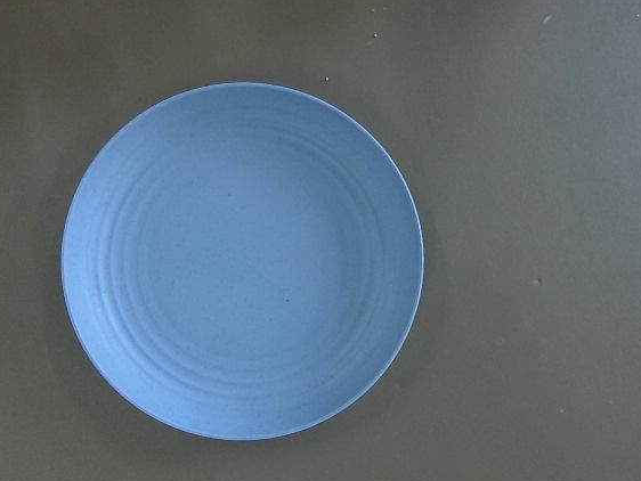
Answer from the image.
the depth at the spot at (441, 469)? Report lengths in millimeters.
355 mm

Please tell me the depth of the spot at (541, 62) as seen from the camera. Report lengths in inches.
15.6 in

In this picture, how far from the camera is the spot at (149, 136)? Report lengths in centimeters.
34.3 cm

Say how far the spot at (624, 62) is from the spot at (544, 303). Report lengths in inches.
7.7 in

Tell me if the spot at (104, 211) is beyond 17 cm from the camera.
yep

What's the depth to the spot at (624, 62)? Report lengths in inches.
15.9 in

